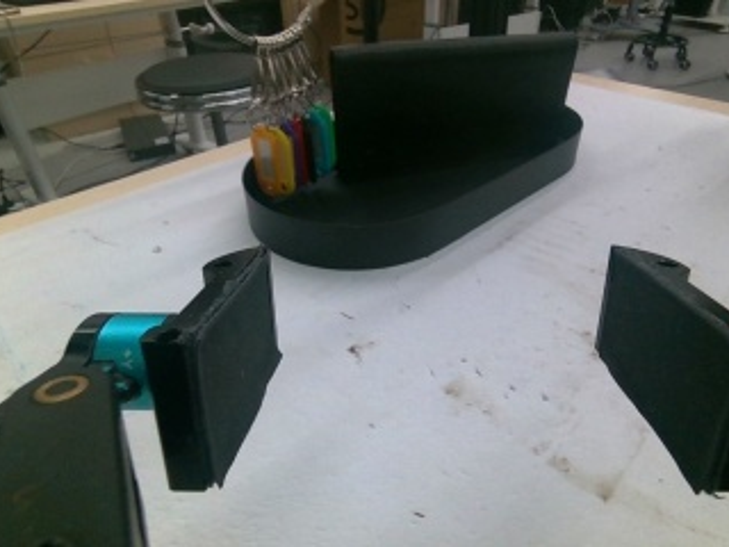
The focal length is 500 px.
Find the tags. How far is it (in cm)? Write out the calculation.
Location: (292, 147)
Endpoints: (254, 165), (332, 140)
Size in pixels = √((332 − 254)² + (165 − 140)²) = 82 px
Actual size ≈ 5.4 cm
Distance = focal length × actual size / size in pixels = 500 × 5.4 / 82 = 32.9 cm
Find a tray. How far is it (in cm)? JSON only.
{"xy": [299, 224], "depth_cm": 27.6}
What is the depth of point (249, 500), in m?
0.176
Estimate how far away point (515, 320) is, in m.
0.252
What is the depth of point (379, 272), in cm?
28.6
